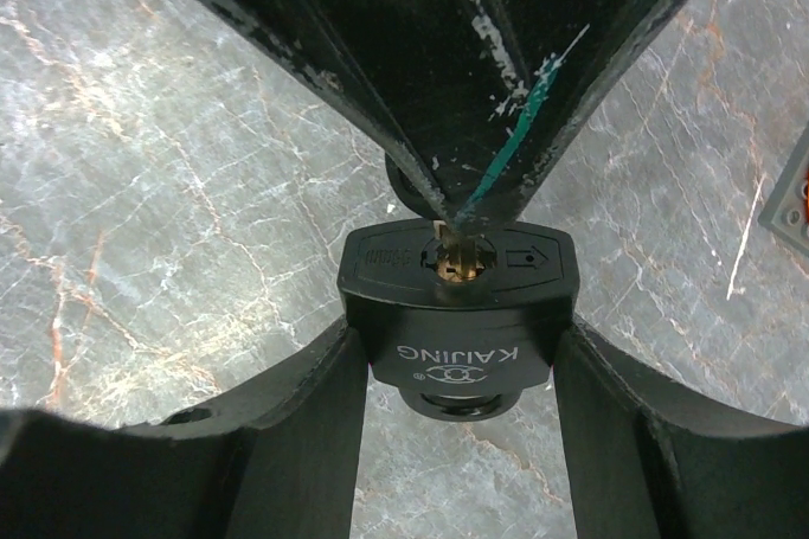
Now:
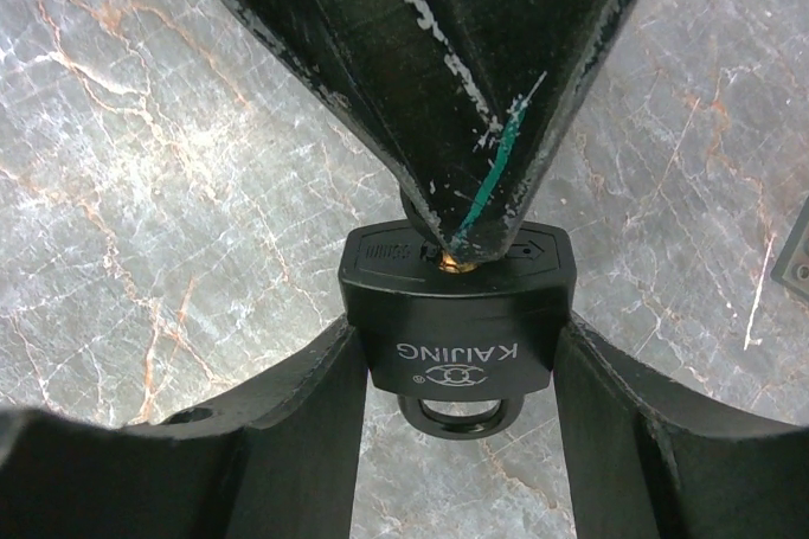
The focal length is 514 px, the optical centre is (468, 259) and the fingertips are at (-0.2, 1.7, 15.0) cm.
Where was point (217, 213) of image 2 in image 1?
[126, 153]
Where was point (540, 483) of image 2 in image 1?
[512, 445]
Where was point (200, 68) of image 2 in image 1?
out of view
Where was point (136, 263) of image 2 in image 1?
[27, 215]
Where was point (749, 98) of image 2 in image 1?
[747, 21]
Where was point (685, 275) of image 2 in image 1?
[669, 221]
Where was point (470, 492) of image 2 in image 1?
[438, 457]
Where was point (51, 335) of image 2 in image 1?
out of view
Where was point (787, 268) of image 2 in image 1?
[776, 212]
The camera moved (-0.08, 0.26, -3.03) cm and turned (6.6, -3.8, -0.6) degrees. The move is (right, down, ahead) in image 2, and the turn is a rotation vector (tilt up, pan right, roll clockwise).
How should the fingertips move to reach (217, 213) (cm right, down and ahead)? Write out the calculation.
In image 1: (126, 153)
Lens distortion: small
Without the rotation = (126, 153) rotated by (-6.6, 3.8, 0.6) degrees = (179, 213)
Disparity in x = 179 - 217 = -38 px
Pixels from centre = 179 - 468 = -289 px
Depth = (focal length * move right - pixels from centre * move ahead) / disparity = (514 * (-0.08) - (-289) * (-3.03)) / (-38) = (-41.12 - 875.67) / (-38) = -916.79 / (-38) = 24.1 cm
Right of the camera = (x - centre x) * depth / focal length = (217 - 468) * 24.1 / 514 = -11.8 cm
Down from the camera = (y - centre y) * depth / focal length = (213 - 259) * 24.1 / 514 = -2.2 cm
Offset = (right, down, depth) - fingertips = (-11.8, -2.2, 24.1) - (-0.2, 1.7, 15.0) = (-11.6, -3.9, 9.1) cm
Is that point where the fingertips would close? no
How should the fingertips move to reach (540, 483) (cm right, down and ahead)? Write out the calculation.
In image 1: (512, 445)
Lens distortion: small
Without the rotation = (512, 445) rotated by (-6.6, 3.8, 0.6) degrees = (547, 518)
Disparity in y = 518 - 483 = 35 px
Pixels from centre = 518 - 259 = 259 px
Depth = (focal length * move down - pixels from centre * move ahead) / disparity = (514 * 0.26 - 259 * (-3.03)) / 35 = (133.64 - (-784.77)) / 35 = 918.41 / 35 = 26.2 cm
Right of the camera = (x - centre x) * depth / focal length = (540 - 468) * 26.2 / 514 = 3.7 cm
Down from the camera = (y - centre y) * depth / focal length = (483 - 259) * 26.2 / 514 = 11.4 cm
Offset = (right, down, depth) - fingertips = (3.7, 11.4, 26.2) - (-0.2, 1.7, 15.0) = (3.9, 9.7, 11.2) cm
Is that point where the fingertips would close? no
